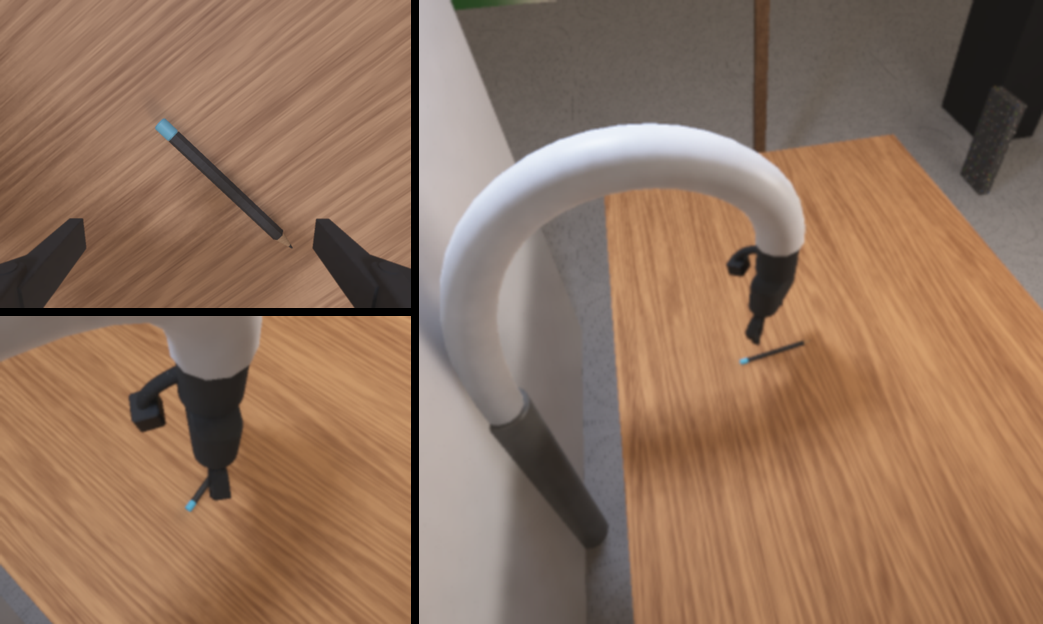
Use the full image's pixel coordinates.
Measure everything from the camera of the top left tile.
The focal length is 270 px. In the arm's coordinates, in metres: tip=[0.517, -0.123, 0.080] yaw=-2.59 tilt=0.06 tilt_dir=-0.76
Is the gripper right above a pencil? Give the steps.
Pencil: pixel (221, 181)
Going straight down, the gripper lands at: (202, 173)
Gap right in the picture ≈ 0.014 m
Gap up in the picture ≈ -0.005 m
Picture right, in the arm's axes = (cos(yaw), sin(yaw)) = (cos(-2.59), sin(-2.59)) = (-0.852, -0.524)
Picture up, in the arm's axes = (-sin(yaw), cos(yaw)) = (0.524, -0.852)
Move = gap right * picture right + gap up * picture up = 0.014 * (-0.852, -0.524) + (-0.005) * (0.524, -0.852) = (-0.015, -0.003) m
New position = tip + move = (0.517, -0.123) + (-0.015, -0.003) = (0.502, -0.126) m
Length of the move = sqrt((-0.015)^2 + (-0.003)^2) = 0.015 m
Lined up (within 0.02 m)? 0.015 < 0.02, so yes
